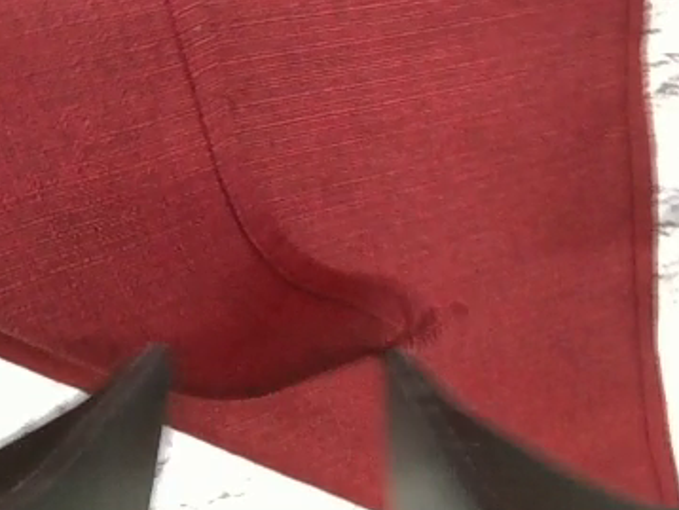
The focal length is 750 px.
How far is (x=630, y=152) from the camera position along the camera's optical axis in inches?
9.76

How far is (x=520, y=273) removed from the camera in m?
0.243

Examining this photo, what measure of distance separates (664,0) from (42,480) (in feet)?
0.788

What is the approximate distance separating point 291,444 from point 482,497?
14.7cm

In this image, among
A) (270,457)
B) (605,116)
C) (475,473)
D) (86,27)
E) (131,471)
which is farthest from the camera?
(605,116)

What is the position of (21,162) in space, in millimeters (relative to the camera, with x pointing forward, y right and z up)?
(168, -73, 21)

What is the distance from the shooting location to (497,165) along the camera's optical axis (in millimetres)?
230

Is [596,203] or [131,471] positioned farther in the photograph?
[596,203]

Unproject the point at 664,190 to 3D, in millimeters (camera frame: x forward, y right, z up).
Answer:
(265, 114, 22)

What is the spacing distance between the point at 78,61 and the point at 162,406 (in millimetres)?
85

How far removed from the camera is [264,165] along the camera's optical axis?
197 mm

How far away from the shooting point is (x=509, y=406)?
25.4 cm

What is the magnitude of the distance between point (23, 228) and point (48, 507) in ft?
0.358

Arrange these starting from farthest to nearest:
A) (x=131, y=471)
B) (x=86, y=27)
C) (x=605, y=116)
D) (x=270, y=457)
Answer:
(x=605, y=116) → (x=270, y=457) → (x=86, y=27) → (x=131, y=471)

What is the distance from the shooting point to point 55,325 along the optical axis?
178 mm

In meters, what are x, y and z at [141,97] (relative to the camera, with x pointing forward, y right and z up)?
(0.178, -0.048, 0.038)

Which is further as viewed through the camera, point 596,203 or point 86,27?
point 596,203

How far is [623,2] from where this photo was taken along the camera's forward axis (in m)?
0.233

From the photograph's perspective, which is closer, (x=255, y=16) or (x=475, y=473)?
(x=475, y=473)

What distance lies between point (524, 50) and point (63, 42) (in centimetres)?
13.1

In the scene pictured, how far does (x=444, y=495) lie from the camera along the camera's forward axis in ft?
0.272

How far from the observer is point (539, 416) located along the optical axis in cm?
26.1

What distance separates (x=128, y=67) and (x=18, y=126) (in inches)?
1.14
